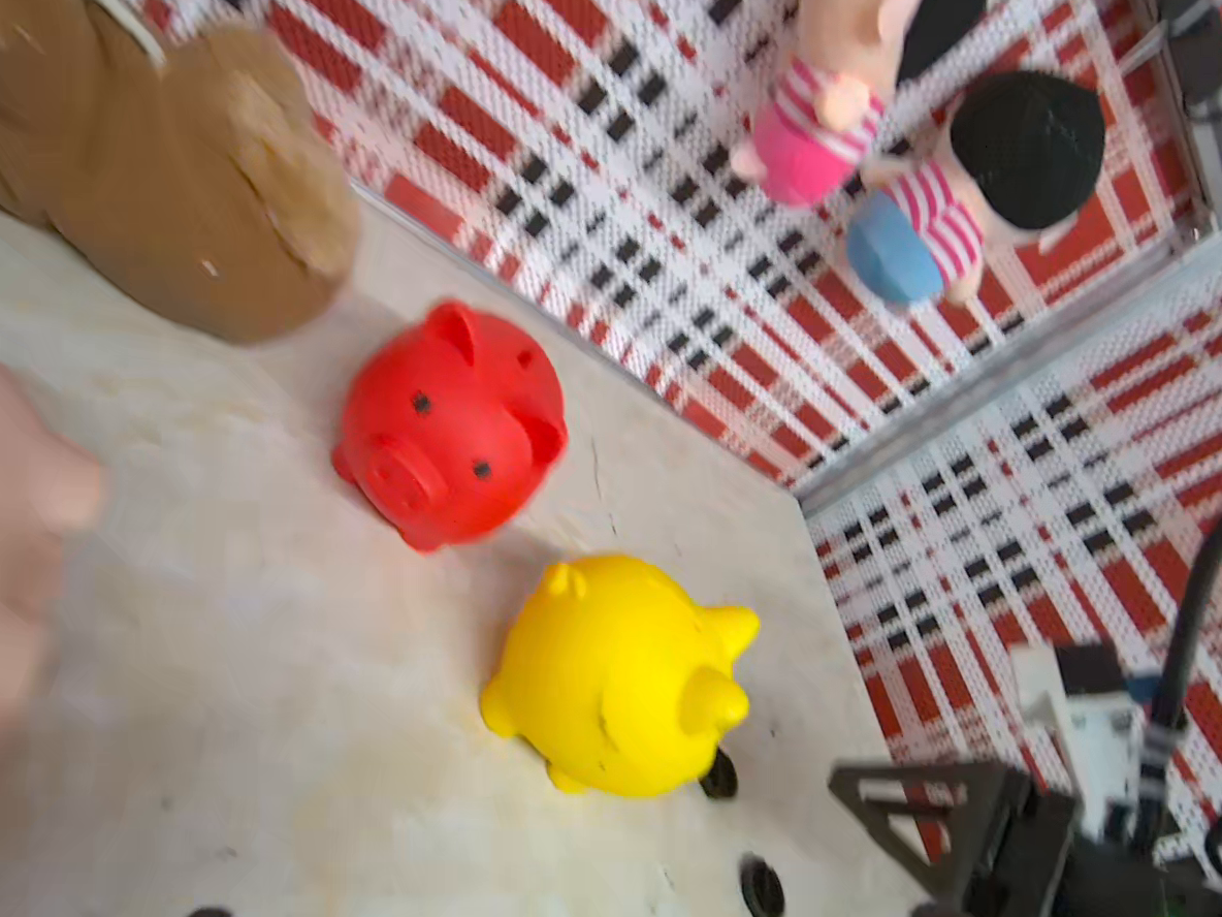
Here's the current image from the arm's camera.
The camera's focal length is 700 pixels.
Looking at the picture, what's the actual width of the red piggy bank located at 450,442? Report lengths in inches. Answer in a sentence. I'd say 4.2 inches.
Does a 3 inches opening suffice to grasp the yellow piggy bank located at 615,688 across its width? Nope.
